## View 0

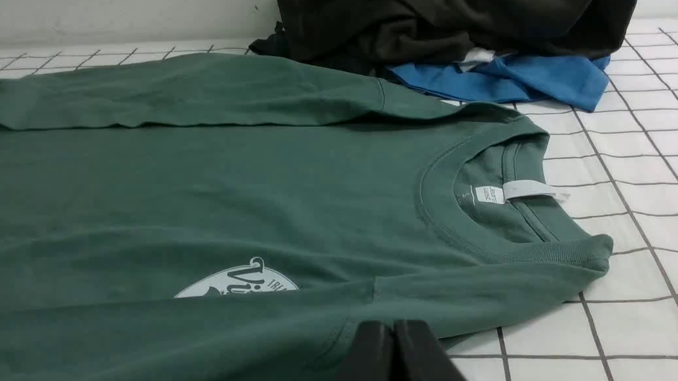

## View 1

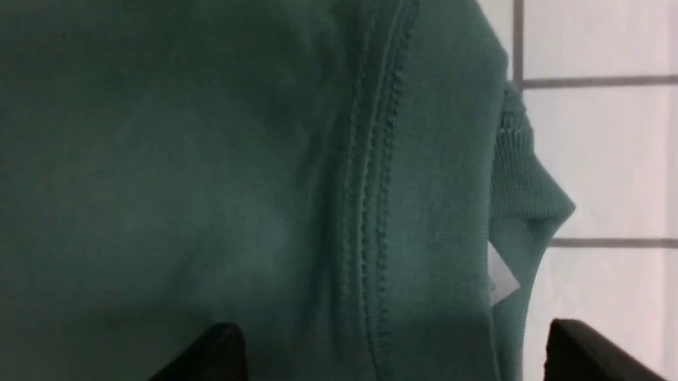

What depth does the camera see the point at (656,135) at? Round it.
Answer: 14cm
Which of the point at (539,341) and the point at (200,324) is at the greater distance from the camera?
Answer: The point at (539,341)
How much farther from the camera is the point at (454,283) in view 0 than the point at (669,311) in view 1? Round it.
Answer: 18cm
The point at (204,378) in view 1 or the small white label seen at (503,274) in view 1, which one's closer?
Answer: The point at (204,378) in view 1
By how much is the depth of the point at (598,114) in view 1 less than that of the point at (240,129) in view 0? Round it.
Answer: 40cm
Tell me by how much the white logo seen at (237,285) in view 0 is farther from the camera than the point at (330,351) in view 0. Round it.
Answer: 7cm
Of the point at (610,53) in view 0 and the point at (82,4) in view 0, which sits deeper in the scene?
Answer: The point at (82,4) in view 0
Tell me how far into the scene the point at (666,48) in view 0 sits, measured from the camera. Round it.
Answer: 65cm
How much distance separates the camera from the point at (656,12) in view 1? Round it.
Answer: 14cm
